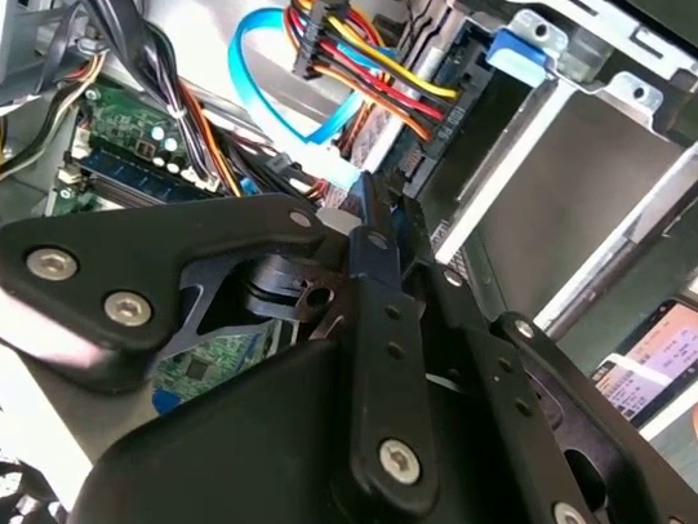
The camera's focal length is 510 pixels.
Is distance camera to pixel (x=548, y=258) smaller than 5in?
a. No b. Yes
a
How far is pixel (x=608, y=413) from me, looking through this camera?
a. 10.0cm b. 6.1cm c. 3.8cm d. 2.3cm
a
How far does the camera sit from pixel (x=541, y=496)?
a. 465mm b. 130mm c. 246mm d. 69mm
d
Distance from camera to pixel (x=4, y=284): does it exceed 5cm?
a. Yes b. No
a
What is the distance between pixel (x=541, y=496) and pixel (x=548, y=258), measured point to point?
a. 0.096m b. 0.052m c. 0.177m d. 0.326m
c
